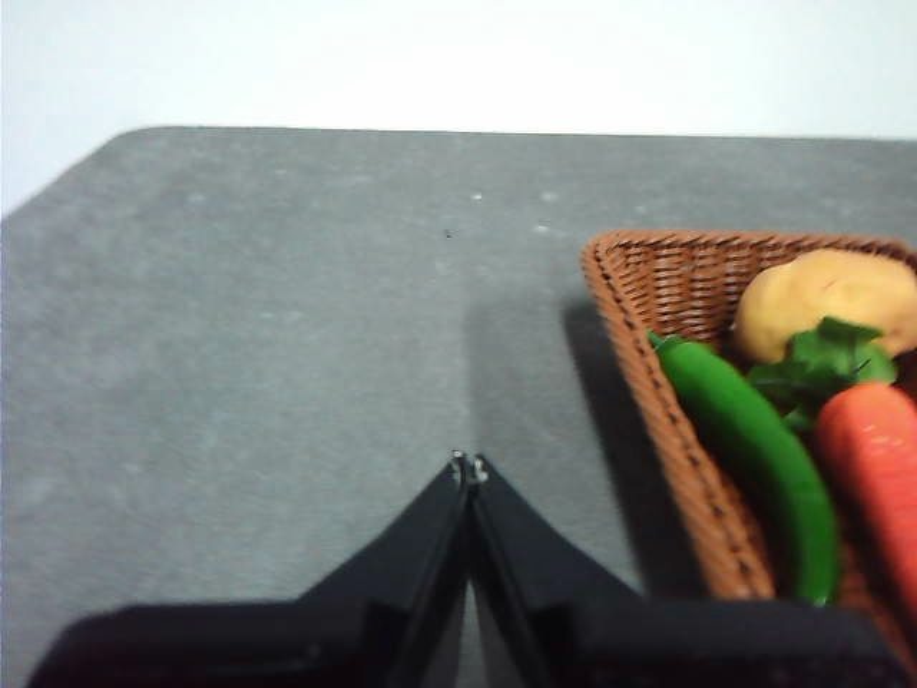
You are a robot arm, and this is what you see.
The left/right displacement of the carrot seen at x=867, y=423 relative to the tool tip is 6.3 inches to the right.
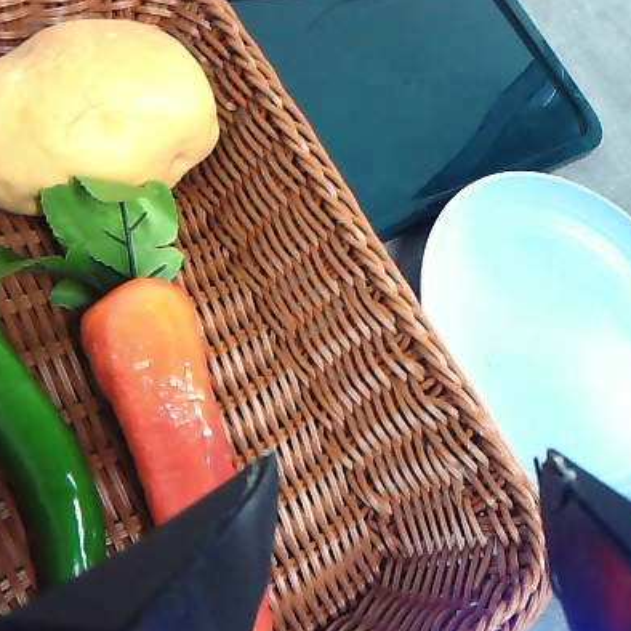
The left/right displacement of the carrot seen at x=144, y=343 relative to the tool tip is 3.5 inches to the left.
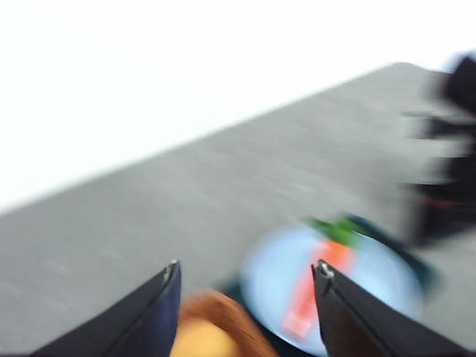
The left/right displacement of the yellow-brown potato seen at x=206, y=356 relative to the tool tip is 1.7 inches to the left.
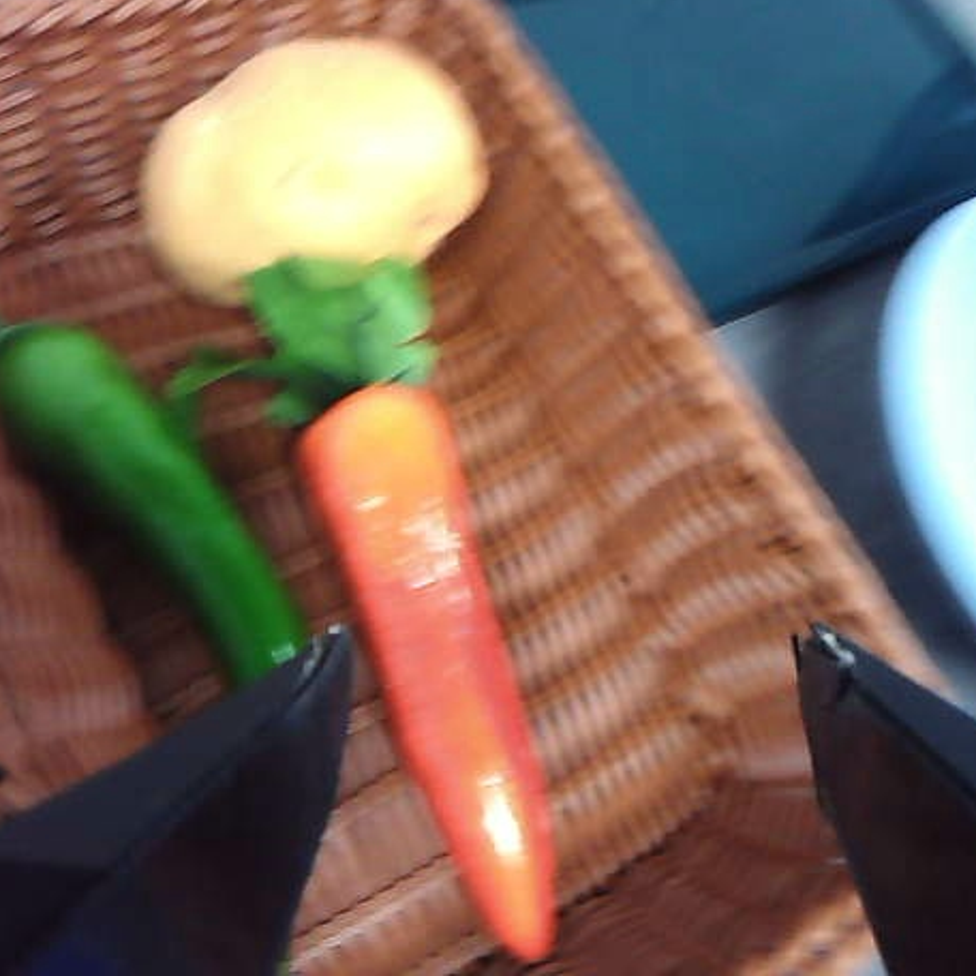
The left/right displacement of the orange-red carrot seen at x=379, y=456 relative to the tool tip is 2.0 inches to the left.
